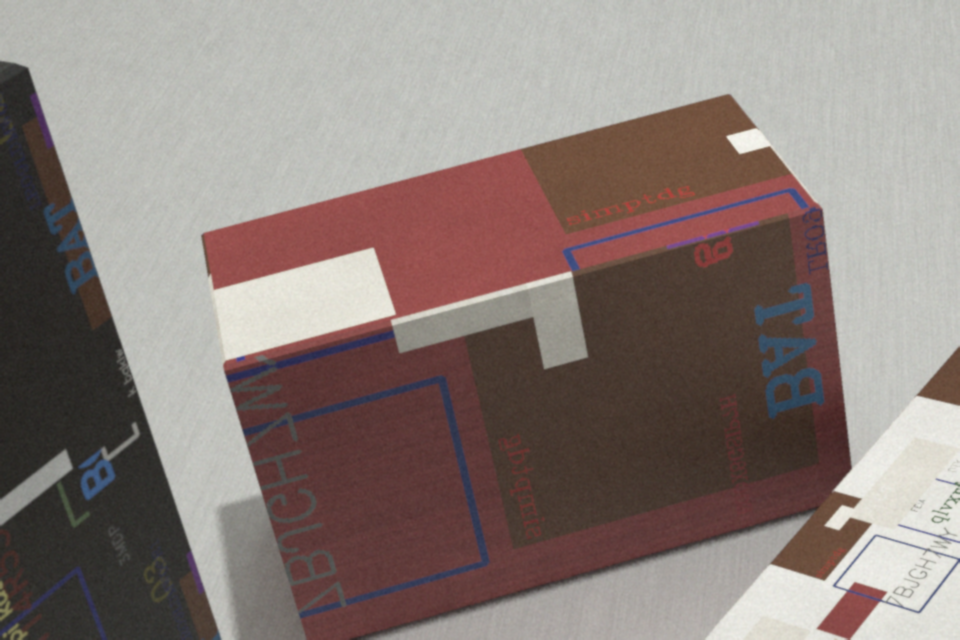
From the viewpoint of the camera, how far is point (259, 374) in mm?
391

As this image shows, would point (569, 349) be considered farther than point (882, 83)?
No

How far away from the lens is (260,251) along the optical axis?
42.7 cm

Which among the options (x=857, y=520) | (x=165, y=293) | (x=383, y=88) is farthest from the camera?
(x=383, y=88)

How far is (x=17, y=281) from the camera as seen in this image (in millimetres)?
211

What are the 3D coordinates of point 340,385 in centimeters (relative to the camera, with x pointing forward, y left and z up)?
(39.6, 2.8, -1.3)

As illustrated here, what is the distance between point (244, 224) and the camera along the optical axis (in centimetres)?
44.0

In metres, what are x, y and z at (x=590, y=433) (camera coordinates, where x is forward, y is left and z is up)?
(0.414, -0.023, -0.024)

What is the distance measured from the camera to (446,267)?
15.97 inches

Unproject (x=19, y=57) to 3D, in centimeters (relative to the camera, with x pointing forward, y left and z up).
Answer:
(76.6, 18.0, 10.3)

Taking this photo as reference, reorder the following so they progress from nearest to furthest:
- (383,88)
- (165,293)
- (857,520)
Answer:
(857,520) → (165,293) → (383,88)

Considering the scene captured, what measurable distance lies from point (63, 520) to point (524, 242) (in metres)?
0.198

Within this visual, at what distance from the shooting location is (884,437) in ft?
1.362

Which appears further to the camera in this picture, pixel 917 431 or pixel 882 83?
pixel 882 83

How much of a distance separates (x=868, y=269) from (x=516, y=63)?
19.4 centimetres

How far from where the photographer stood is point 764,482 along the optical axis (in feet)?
1.408

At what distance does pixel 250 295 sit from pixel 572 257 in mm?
69

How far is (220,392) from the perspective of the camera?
526 millimetres

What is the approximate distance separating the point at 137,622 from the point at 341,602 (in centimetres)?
18.9

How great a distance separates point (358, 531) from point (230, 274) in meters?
0.062

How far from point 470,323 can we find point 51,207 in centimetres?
18.8

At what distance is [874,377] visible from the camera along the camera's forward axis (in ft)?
1.557
